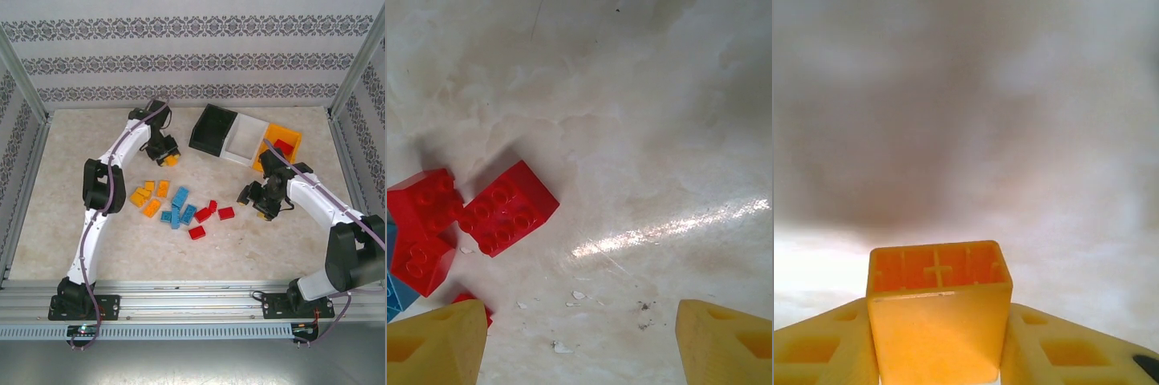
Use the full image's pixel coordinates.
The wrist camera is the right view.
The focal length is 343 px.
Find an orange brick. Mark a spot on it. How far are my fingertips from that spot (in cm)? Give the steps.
Where the fingertips would meet: at (941, 317), depth ≈ 9.4 cm
Orange brick: at (940, 322), depth ≈ 7.7 cm
Forward = object depth - fingertip depth = 7.7 - 9.4 = -1.7 cm
Right of the fingertips ≈ 0.0 cm
Down from the fingertips ≈ -0.5 cm
Distance = sqrt(forward^2 + right^2 + down^2) = sqrt((-1.7)^2 + 0.0^2 + (-0.5)^2) = 1.8 cm
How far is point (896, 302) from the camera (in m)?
0.074
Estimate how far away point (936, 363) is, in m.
0.085
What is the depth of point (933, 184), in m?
0.108
